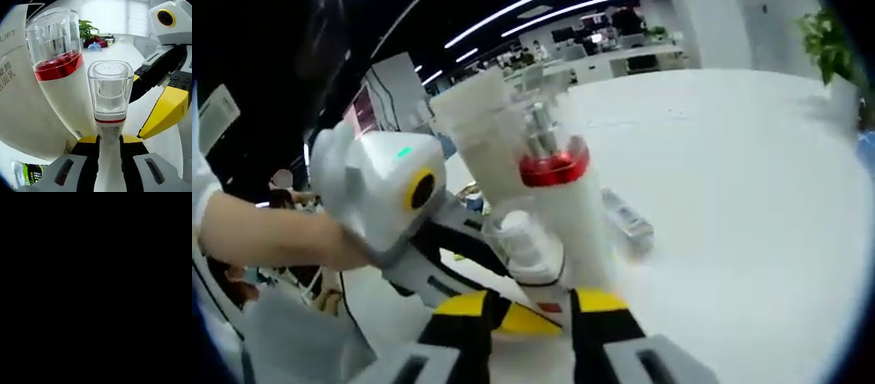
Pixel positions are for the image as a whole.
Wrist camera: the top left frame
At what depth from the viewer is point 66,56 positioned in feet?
0.175

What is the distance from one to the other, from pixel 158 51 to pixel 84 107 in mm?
130

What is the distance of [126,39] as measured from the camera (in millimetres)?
1510

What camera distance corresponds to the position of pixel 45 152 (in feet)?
0.147

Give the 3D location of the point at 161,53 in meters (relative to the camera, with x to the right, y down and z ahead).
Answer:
(0.088, -0.061, 0.081)

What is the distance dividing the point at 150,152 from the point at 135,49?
83.5 cm

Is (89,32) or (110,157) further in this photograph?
(89,32)

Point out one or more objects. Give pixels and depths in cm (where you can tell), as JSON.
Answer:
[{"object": "potted plant", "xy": [86, 29], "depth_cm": 62.9}, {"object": "white tube", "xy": [5, 88]}, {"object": "small bottle", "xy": [110, 100], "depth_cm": 5.9}, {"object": "tall bottle", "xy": [60, 76], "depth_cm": 5.3}, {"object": "white table", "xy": [125, 50], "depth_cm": 61.6}]

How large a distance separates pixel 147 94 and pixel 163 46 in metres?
0.143

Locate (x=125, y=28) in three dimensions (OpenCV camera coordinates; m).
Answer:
(0.633, -1.627, 1.439)

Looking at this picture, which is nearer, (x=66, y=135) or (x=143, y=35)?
(x=66, y=135)

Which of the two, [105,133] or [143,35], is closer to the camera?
[105,133]

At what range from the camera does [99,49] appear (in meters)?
0.596

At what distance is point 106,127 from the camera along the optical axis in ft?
0.253

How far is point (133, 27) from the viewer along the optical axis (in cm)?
137.6

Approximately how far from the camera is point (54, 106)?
67mm

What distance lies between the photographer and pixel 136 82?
3.41 inches

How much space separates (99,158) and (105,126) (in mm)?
75
